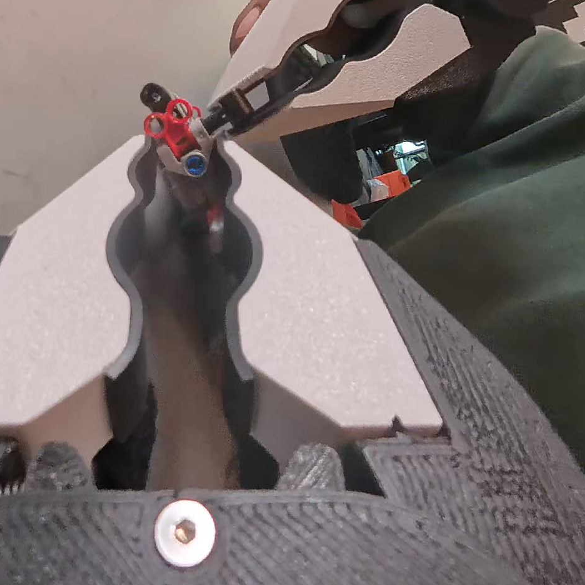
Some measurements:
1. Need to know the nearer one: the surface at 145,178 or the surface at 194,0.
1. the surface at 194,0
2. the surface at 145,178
2.
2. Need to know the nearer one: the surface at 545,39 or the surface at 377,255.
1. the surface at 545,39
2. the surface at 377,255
2.
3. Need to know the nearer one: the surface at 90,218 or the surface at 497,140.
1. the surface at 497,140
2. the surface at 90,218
2.
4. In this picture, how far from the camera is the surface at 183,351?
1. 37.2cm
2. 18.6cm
2.
